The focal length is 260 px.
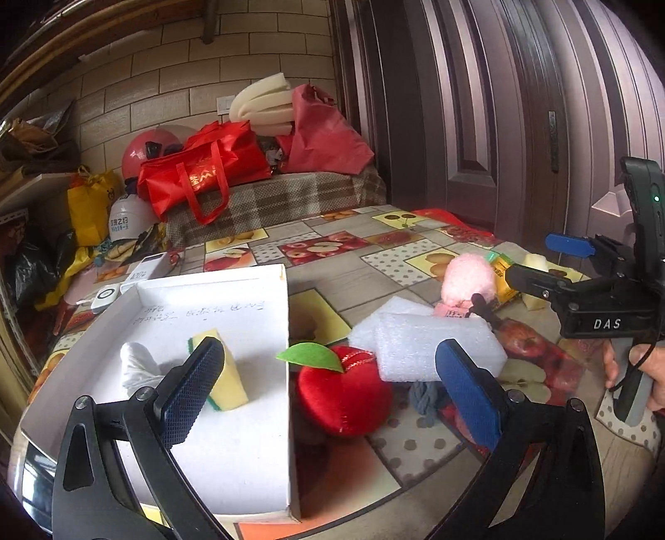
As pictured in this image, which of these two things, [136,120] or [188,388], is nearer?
[188,388]

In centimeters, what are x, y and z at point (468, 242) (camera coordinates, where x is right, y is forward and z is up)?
(27.8, 45.7, 5.8)

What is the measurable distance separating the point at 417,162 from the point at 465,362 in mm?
971

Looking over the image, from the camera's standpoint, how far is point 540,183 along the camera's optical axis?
41.8 cm

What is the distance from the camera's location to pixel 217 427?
15.5cm

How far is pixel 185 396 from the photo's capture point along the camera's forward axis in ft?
0.237

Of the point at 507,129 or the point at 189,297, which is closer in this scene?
the point at 189,297

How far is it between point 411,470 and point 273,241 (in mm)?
518

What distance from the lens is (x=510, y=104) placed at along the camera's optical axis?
1.569 feet

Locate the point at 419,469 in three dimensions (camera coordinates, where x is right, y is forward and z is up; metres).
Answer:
(0.058, 0.122, -0.128)

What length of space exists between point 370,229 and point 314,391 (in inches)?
18.93

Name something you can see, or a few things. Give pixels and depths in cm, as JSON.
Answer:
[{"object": "white tray", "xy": [232, 436], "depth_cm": 14.9}]

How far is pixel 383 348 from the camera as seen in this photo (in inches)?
5.84

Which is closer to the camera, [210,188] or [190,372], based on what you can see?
[190,372]

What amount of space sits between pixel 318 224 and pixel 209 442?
57.7cm

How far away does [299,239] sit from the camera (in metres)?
0.574

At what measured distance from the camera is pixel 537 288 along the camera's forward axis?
0.127 metres

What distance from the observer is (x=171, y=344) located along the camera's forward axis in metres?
0.246
